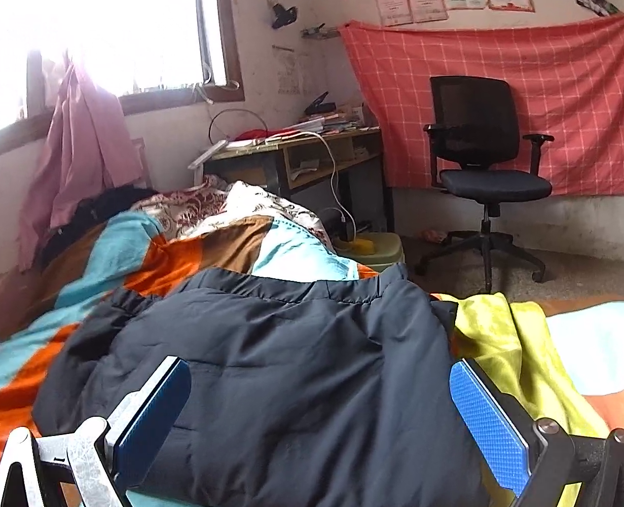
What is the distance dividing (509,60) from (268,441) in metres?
1.842

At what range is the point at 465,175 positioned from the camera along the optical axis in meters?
1.214

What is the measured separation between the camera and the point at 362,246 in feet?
3.353

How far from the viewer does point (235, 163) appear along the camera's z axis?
0.965 m

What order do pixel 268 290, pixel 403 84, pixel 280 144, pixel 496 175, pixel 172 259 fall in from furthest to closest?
pixel 403 84 > pixel 496 175 > pixel 280 144 > pixel 172 259 > pixel 268 290

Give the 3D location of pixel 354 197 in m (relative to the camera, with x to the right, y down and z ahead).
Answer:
(0.275, -0.362, 1.997)

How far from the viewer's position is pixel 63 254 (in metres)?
0.579

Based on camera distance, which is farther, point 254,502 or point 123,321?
point 123,321

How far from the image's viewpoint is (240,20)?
1.120 m

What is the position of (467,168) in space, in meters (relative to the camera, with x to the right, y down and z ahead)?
(0.793, -0.447, 1.416)

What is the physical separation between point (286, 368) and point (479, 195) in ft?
3.652

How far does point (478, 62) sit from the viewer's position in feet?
4.090

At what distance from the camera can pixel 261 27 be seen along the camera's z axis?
4.089 feet

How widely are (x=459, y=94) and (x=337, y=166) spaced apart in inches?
29.91

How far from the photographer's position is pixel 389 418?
208mm

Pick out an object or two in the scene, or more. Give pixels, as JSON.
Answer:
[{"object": "red cloth", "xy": [579, 89]}]

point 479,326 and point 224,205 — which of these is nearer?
point 479,326

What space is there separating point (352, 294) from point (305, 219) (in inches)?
17.52
